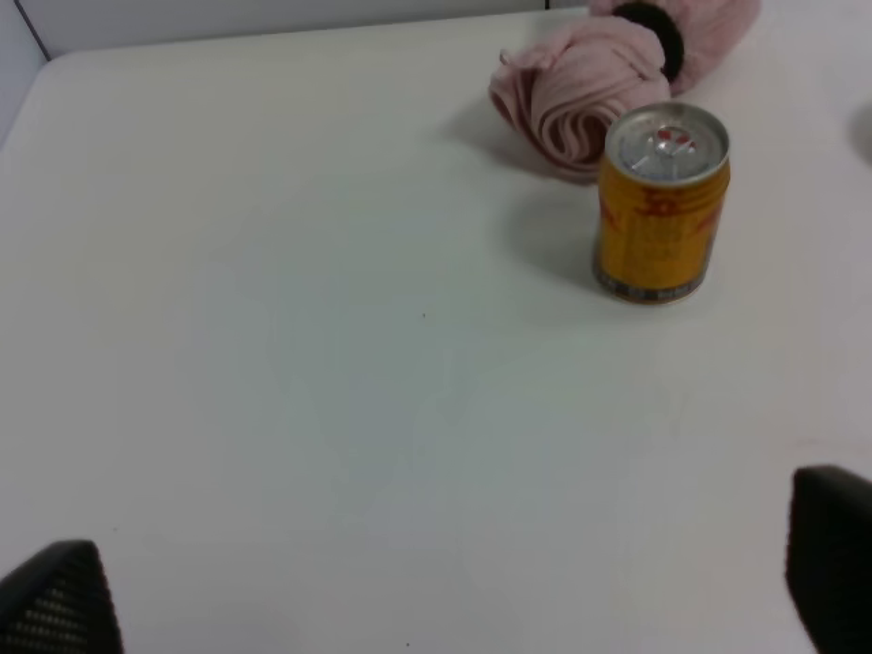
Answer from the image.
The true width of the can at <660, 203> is 6cm.
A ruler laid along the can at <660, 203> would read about 10cm.
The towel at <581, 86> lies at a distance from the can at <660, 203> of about 11cm.
